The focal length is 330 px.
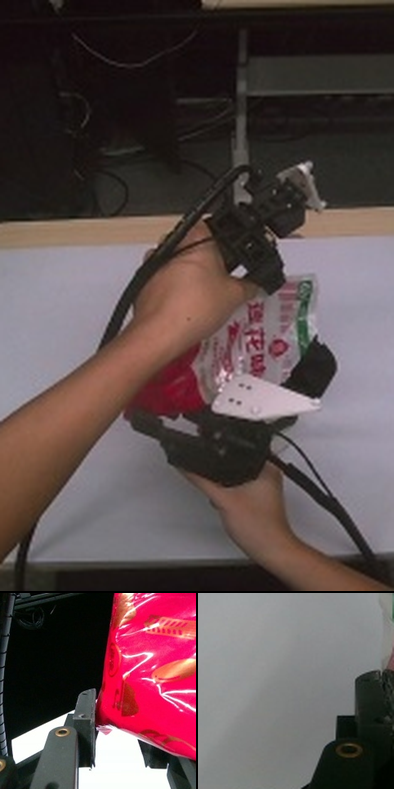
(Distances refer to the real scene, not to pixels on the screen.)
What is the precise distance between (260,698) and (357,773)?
28.7cm

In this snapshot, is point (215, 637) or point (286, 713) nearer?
point (286, 713)

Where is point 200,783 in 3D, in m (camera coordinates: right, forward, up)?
(-0.095, 0.357, -0.094)

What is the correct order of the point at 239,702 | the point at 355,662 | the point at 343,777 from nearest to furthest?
the point at 343,777, the point at 355,662, the point at 239,702

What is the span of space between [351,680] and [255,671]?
102mm

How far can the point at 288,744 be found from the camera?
1.103 ft

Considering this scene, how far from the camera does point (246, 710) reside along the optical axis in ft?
1.155

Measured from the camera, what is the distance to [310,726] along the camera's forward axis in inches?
13.07

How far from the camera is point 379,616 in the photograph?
0.325m

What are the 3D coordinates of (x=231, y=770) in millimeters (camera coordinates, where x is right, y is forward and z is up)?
(-63, 349, -80)

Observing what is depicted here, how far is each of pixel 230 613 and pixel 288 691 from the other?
11.0 centimetres

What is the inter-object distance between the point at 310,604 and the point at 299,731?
134 millimetres

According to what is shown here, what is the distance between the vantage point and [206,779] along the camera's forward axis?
0.355 meters

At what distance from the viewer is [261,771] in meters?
0.341

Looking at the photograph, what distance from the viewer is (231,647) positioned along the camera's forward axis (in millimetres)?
364

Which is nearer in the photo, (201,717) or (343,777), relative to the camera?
(343,777)

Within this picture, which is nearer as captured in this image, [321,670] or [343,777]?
[343,777]

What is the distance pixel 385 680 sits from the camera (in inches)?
4.88

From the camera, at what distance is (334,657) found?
333mm

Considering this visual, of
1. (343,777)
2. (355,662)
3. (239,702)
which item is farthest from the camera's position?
(239,702)

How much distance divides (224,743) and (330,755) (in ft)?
0.967

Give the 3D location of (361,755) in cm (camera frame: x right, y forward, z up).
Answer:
(1.5, 7.3, -1.5)
